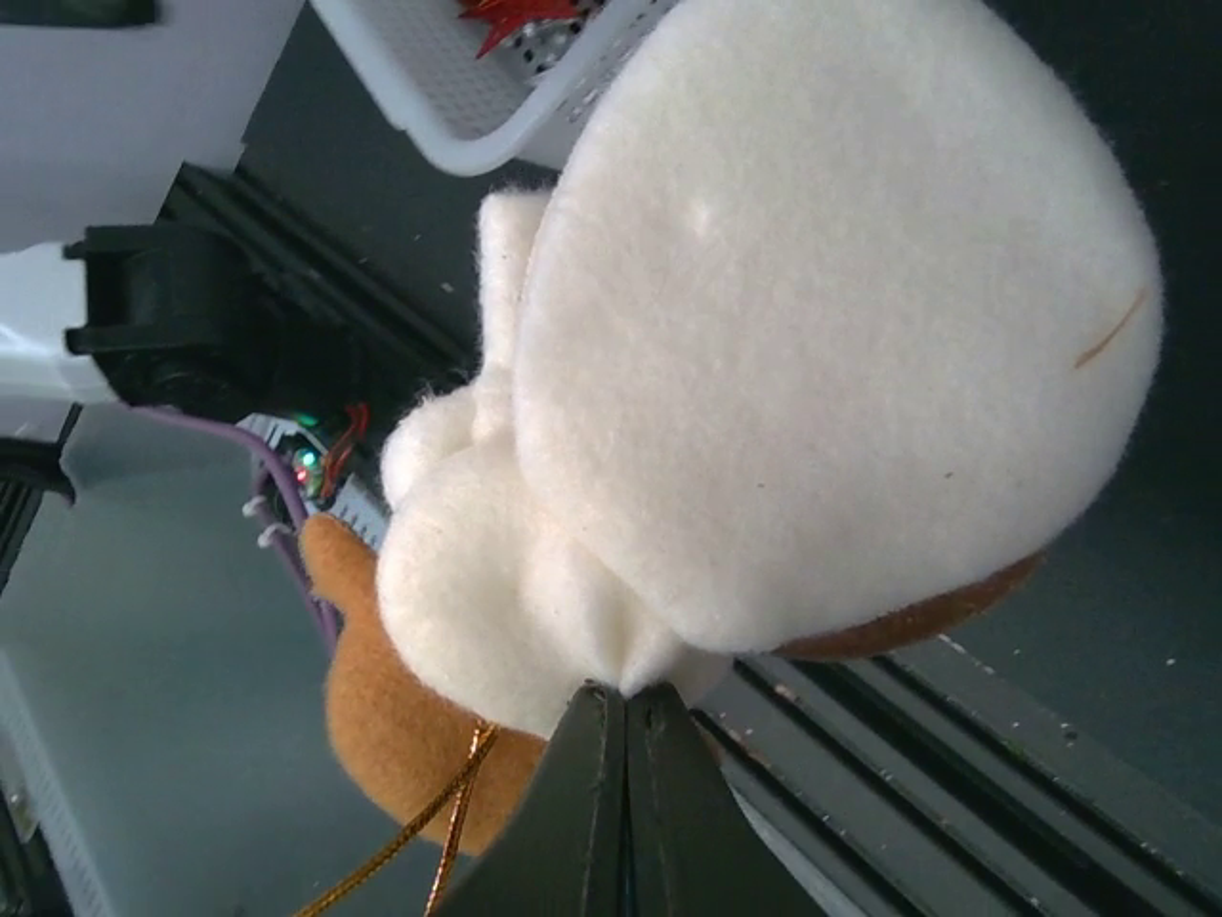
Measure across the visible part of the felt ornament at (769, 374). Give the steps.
Physical span ~ 9.8 cm
Endpoints: (453, 701), (1056, 78)
Apparent span = sqrt((1056 - 453)**2 + (701 - 78)**2) = 867 px
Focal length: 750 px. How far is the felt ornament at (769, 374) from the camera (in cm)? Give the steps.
Depth = focal length * physical span / apparent span = 750 * 9.8 / 867 = 8.5 cm
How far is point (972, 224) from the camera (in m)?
0.08
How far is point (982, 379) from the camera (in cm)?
8.2
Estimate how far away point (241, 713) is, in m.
0.48
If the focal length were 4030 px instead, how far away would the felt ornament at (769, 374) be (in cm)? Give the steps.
Depth = focal length * physical span / apparent span = 4030 * 9.8 / 867 = 45.6 cm
